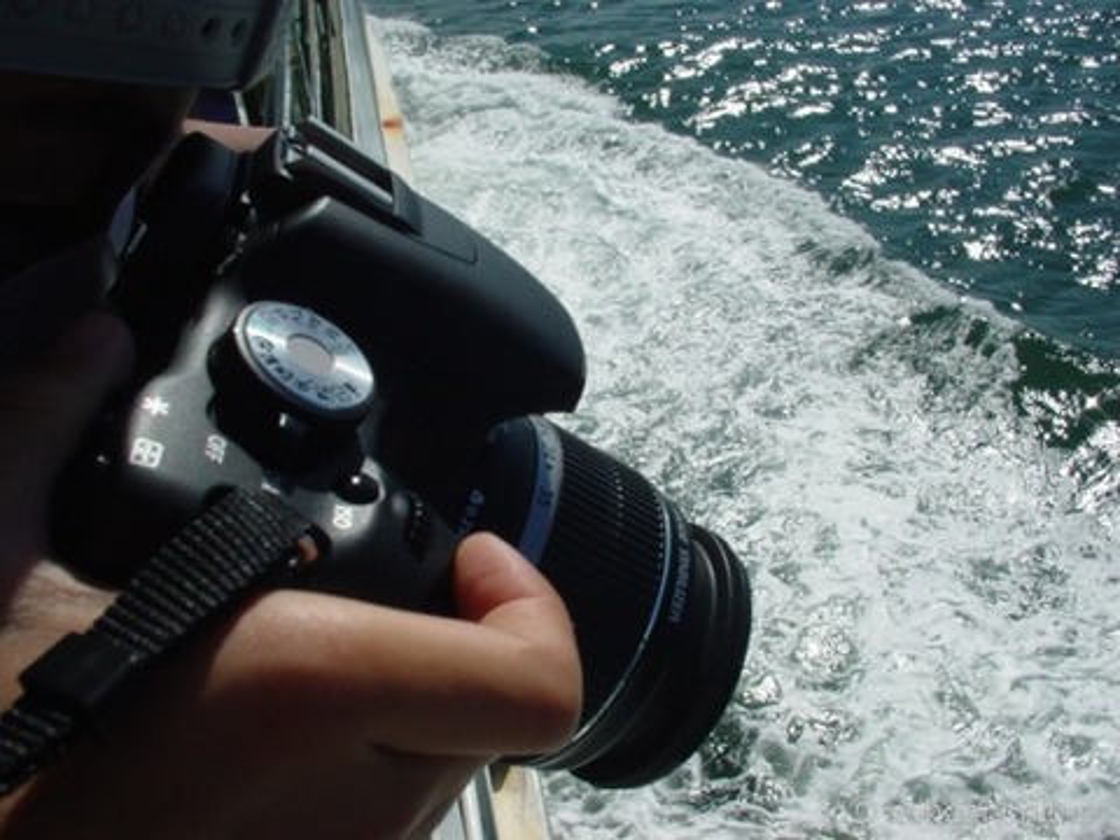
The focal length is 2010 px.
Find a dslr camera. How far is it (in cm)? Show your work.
Location: (397, 430)
Opposite edges: (141, 229), (733, 687)
Size in the image = √((733 - 141)² + (687 - 229)²) = 748 px
Real size ≈ 11.9 cm
Distance from the camera = focal length × real size / size in the image = 2010 × 11.9 / 748 = 32.0 cm
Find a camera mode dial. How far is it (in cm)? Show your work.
Location: (290, 383)
Opposite edges: (234, 327), (351, 439)
Size in the image = √((351 - 234)² + (439 - 327)²) = 162 px
Real size ≈ 2.3 cm
Distance from the camera = focal length × real size / size in the image = 2010 × 2.3 / 162 = 28.5 cm
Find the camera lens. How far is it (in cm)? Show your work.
Location: (617, 596)
Opposite edges: (528, 418), (691, 750)
Size in the image = √((691 - 528)² + (750 - 418)²) = 370 px
Real size ≈ 6.8 cm
Distance from the camera = focal length × real size / size in the image = 2010 × 6.8 / 370 = 36.9 cm
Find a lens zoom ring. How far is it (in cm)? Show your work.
Location: (605, 563)
Opposite edges: (598, 710), (600, 453)
Size in the image = √((600 - 598)² + (710 - 453)²) = 257 px
Real size ≈ 4.6 cm
Distance from the camera = focal length × real size / size in the image = 2010 × 4.6 / 257 = 36.0 cm
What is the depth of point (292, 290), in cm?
31.3
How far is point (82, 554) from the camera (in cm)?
26.9
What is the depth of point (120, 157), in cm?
30.5
